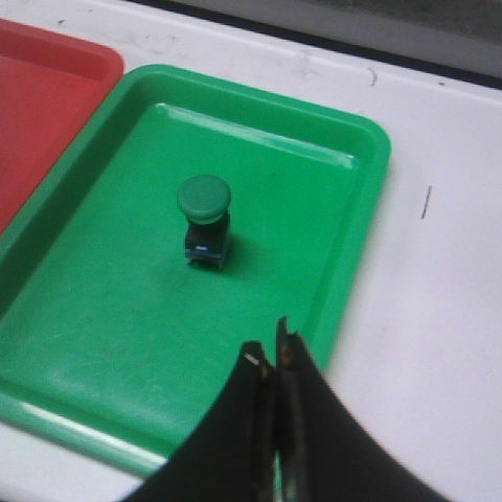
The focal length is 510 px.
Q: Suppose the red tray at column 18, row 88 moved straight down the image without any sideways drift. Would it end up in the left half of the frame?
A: Yes
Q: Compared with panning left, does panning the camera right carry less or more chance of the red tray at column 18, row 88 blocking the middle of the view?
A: Less
